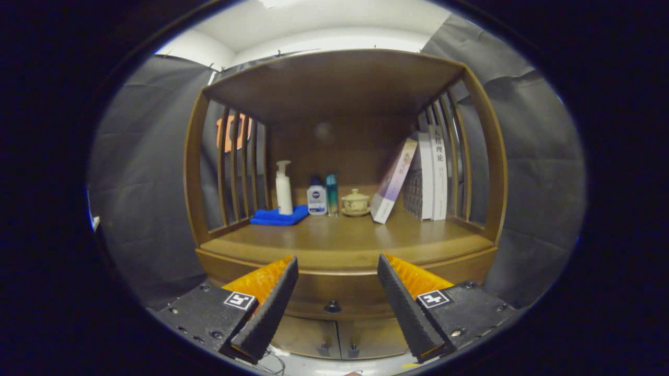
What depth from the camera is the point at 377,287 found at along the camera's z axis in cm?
18.0

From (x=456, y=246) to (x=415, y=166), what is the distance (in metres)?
0.26

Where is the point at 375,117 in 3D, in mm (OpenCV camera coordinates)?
(120, -278, 501)

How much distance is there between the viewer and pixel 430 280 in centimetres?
8.6

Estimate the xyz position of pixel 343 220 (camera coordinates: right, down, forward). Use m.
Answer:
(0.010, 0.091, 0.441)

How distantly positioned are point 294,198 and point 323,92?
1.303 feet

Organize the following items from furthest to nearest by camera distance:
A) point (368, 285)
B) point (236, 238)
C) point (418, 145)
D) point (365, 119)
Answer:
point (365, 119), point (418, 145), point (236, 238), point (368, 285)

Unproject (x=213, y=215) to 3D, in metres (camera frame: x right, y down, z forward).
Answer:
(-0.834, 0.195, 0.870)

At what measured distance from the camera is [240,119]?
40.6 cm

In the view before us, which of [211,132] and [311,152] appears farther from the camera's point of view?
[211,132]

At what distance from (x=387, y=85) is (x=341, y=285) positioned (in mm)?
445

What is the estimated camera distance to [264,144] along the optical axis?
0.53m

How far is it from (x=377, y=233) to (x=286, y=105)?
439 mm

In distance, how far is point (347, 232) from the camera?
347 mm

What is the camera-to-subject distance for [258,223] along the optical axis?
409 mm

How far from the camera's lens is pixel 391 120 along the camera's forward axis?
1.627 ft

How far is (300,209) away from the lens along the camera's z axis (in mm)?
516

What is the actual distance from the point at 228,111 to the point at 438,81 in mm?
519

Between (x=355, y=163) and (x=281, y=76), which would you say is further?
(x=355, y=163)

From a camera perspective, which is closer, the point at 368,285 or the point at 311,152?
the point at 368,285

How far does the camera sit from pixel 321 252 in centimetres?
25.2

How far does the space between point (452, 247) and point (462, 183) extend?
6.64 inches

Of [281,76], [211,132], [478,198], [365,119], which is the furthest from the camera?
[211,132]
